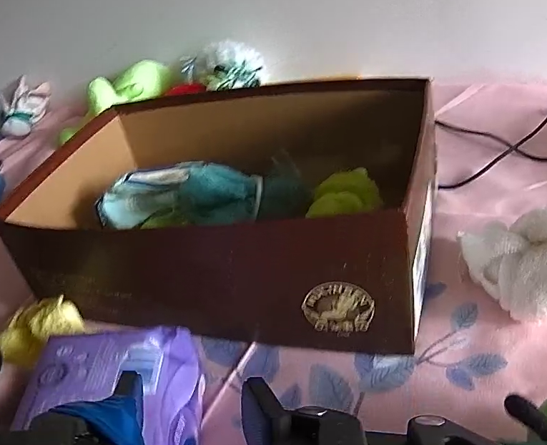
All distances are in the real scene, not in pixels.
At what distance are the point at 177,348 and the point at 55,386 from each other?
2.98 inches

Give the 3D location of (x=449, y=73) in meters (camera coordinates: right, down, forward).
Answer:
(0.236, -0.197, 0.663)

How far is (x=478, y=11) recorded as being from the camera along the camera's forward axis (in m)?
0.600

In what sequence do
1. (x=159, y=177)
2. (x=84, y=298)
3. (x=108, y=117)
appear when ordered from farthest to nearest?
(x=108, y=117) > (x=159, y=177) > (x=84, y=298)

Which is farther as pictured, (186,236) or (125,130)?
(125,130)

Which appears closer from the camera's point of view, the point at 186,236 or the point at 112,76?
the point at 186,236

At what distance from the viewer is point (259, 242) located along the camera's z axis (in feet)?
0.971

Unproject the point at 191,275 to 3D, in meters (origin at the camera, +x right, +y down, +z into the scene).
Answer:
(-0.051, 0.033, 0.331)

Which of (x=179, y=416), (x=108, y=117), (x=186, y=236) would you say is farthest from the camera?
(x=108, y=117)

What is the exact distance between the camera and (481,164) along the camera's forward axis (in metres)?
0.498

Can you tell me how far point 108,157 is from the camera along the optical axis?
52.3cm

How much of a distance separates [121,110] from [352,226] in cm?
34.0

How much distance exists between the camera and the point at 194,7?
725 mm

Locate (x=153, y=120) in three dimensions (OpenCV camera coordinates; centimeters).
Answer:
(-12.0, -10.5, 52.7)

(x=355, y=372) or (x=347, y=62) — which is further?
(x=347, y=62)

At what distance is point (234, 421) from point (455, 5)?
21.83 inches

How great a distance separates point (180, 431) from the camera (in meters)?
0.269

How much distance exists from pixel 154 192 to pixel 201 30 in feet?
1.229

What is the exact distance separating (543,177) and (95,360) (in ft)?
1.361

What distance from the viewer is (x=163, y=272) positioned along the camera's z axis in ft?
1.101

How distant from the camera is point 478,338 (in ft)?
1.083

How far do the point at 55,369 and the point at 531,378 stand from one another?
0.291m

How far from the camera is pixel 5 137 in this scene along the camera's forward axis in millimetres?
882
